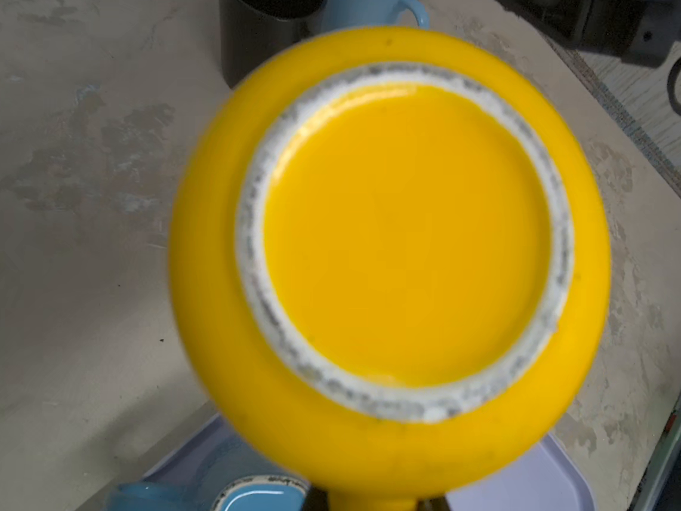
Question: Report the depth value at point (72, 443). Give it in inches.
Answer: about 10.7 in

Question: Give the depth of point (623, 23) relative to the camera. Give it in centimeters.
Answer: about 14.7 cm

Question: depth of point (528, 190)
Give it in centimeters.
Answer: about 5.8 cm

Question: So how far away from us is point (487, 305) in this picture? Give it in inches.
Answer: about 2.2 in

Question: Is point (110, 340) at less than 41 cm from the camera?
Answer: yes

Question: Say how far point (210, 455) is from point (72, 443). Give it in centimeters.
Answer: about 8.1 cm

